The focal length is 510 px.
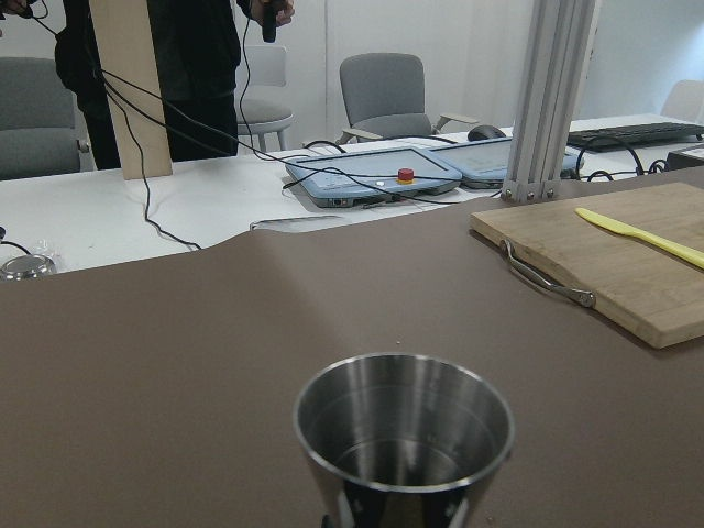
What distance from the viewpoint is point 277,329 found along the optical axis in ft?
1.256

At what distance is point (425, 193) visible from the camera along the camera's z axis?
0.943m

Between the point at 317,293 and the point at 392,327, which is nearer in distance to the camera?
the point at 392,327

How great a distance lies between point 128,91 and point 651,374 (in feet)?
3.108

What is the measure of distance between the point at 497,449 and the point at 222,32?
1.331m

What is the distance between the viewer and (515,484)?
26.4cm

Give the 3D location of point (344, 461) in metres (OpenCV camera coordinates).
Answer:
(-0.003, 0.082, 0.216)

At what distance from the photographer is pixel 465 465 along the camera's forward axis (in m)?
0.203

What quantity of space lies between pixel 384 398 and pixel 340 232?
34.0 cm

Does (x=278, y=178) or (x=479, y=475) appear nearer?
(x=479, y=475)

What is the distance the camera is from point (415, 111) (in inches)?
86.91

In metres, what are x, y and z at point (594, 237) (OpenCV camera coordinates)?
(0.237, -0.029, 0.501)

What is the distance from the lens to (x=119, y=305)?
16.07 inches

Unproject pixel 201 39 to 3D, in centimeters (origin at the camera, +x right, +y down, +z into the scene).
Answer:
(-36.7, -55.6, 124.6)

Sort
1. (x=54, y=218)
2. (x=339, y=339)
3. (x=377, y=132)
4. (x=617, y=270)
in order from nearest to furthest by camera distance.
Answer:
(x=339, y=339)
(x=617, y=270)
(x=54, y=218)
(x=377, y=132)

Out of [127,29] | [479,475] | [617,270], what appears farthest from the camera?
[127,29]

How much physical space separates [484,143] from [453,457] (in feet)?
3.508

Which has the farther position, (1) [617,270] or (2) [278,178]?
(2) [278,178]

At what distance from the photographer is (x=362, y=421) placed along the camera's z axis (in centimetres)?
21.7

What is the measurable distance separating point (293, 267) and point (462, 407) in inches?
11.29

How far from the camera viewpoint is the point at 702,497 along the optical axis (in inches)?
10.15

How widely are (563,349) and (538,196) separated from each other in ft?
1.003

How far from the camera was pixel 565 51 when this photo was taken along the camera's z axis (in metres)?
0.551
